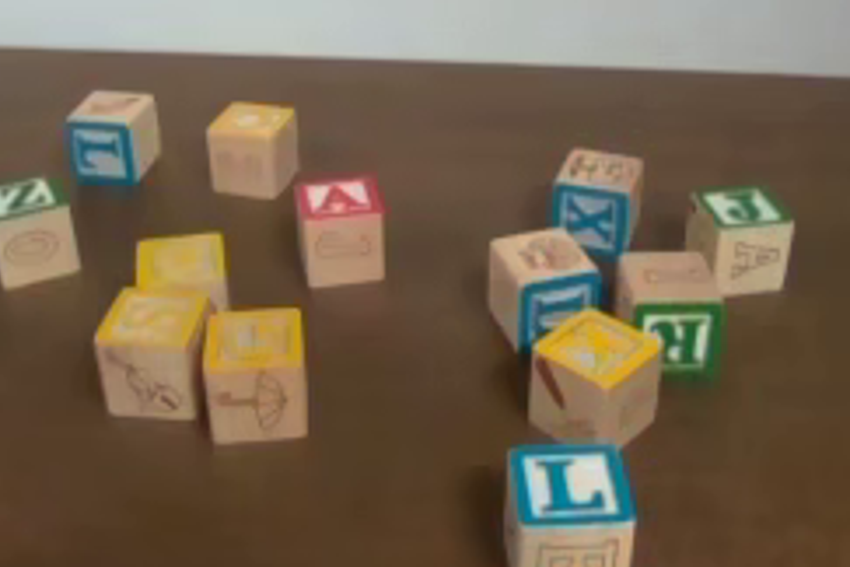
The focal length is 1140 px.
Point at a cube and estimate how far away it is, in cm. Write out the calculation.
Position in the image: (250, 358)
Edges: (251, 314), (258, 439)
Size in the image = √((258 − 251)² + (439 − 314)²) = 125 px
Real size ≈ 4.0 cm
Distance = focal length × real size ÷ size in the image = 1140 × 4.0 ÷ 125 = 36.5 cm
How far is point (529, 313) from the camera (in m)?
0.394
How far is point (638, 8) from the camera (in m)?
0.608
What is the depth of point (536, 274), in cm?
39.4
